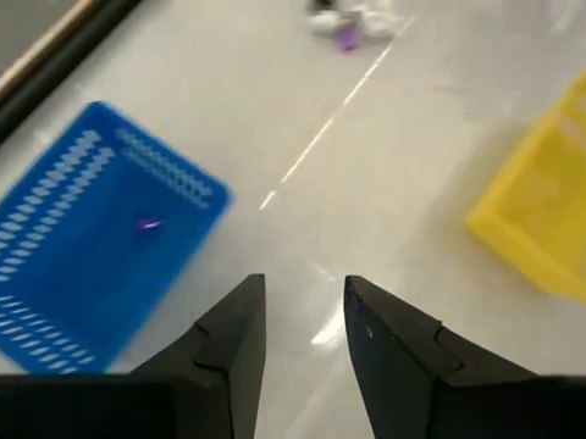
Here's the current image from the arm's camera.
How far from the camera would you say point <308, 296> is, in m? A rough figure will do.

0.30 m

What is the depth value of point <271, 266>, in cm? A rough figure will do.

30 cm

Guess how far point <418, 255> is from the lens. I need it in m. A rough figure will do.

0.32 m

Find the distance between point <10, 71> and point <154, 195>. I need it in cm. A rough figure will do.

15 cm

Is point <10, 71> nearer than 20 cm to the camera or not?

no

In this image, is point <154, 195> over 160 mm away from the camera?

yes

